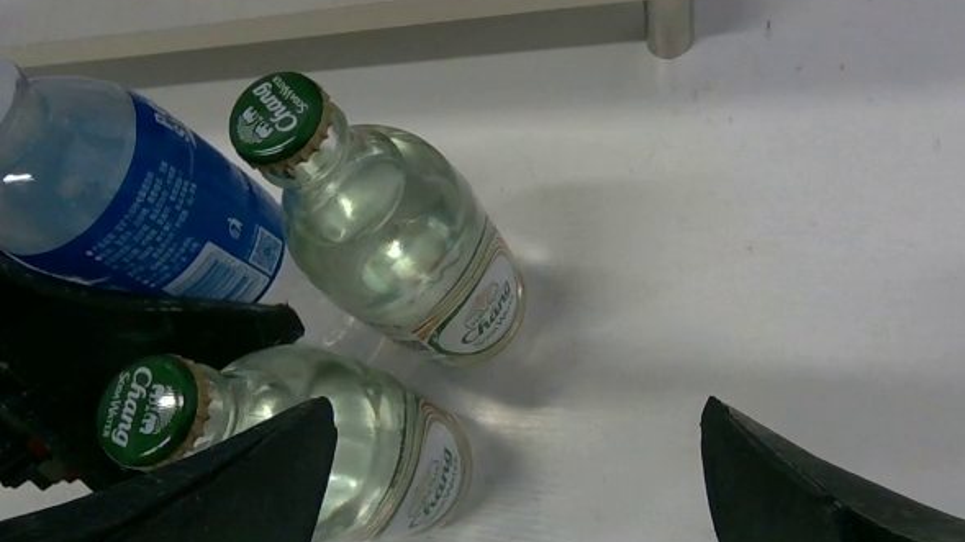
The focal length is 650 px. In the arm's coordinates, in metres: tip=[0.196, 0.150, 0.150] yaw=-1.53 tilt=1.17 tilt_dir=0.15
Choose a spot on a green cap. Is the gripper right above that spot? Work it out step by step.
Green cap: at (148, 408)
Spot straight below the gripper: (608, 469)
Gap right in the picture ≈ -0.081 m
Gap up in the picture ≈ 0.001 m
Picture right, in the arm's axes = (cos(yaw), sin(yaw)) = (cos(-1.53), sin(-1.53)) = (0.041, -0.999)
Picture up, in the arm's axes = (-sin(yaw), cos(yaw)) = (0.999, 0.041)
Move = gap right · picture right + gap up · picture up = -0.081 · (0.041, -0.999) + 0.001 · (0.999, 0.041) = (-0.002, 0.081) m
Target = tip + move = (0.196, 0.150) + (-0.002, 0.081) = (0.194, 0.231) m
Length of the move = √((-0.002)² + 0.081²) = 0.081 m
Lined up (within 0.02 m)? 0.081 ≥ 0.02, so no
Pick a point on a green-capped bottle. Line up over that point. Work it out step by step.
Green-capped bottle: at (402, 465)
Spot straight below the gripper: (608, 469)
Gap right in the picture ≈ -0.052 m
Gap up in the picture ≈ -0.006 m
Picture right, in the arm's axes = (cos(yaw), sin(yaw)) = (cos(-1.53), sin(-1.53)) = (0.041, -0.999)
Picture up, in the arm's axes = (-sin(yaw), cos(yaw)) = (0.999, 0.041)
Move = gap right · picture right + gap up · picture up = -0.052 · (0.041, -0.999) + (-0.006) · (0.999, 0.041) = (-0.008, 0.052) m
Target = tip + move = (0.196, 0.150) + (-0.008, 0.052) = (0.188, 0.202) m
Length of the move = √((-0.008)² + 0.052²) = 0.053 m
Lined up before moving (within 0.02 m)? 0.053 ≥ 0.02, so no
